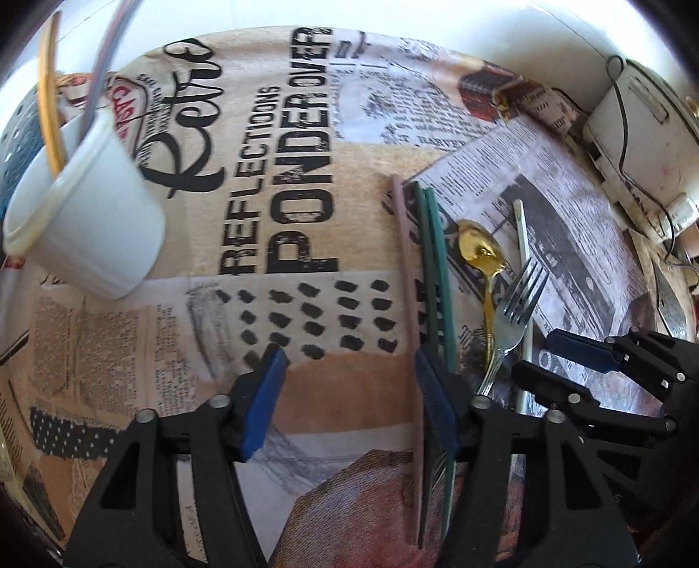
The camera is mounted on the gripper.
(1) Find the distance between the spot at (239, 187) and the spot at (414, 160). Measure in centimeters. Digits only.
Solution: 13.1
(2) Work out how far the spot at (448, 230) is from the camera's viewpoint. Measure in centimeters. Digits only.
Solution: 16.9
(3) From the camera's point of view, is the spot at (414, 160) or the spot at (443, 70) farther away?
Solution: spot at (443, 70)
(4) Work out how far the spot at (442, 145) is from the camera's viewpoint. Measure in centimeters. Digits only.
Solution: 20.4
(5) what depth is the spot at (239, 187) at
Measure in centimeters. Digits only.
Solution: 16.4
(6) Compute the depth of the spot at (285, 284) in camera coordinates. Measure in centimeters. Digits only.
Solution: 14.4
